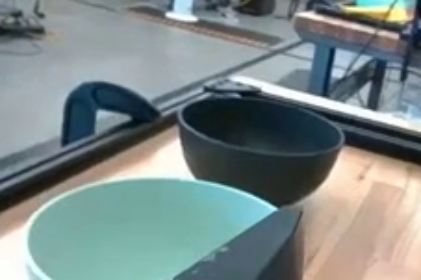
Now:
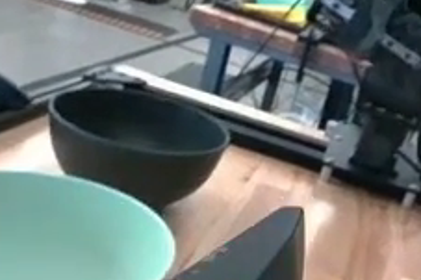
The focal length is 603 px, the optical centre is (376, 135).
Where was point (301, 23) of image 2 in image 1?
[401, 21]
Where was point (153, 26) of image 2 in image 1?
[259, 37]
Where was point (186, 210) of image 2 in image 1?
[308, 209]
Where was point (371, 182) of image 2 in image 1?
out of view
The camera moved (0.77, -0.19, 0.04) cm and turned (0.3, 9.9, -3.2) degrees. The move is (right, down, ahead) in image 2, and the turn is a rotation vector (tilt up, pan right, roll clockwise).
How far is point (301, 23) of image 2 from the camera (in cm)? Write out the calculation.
Same point in image 1: (401, 21)
Lens distortion: small
Without the rotation = (401, 21) rotated by (-0.3, -9.9, 3.2) degrees = (303, 22)
Parallax in x = 303 − 301 = 2 px, too small to triangulate
Depth by eye ≈ 199.6 cm
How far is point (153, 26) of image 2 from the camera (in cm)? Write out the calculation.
Same point in image 1: (259, 37)
Lens distortion: small
Without the rotation = (259, 37) rotated by (-0.3, -9.9, 3.2) degrees = (152, 26)
Parallax in x = 152 − 153 = -1 px, too small to triangulate
Depth by eye ≈ 471.9 cm
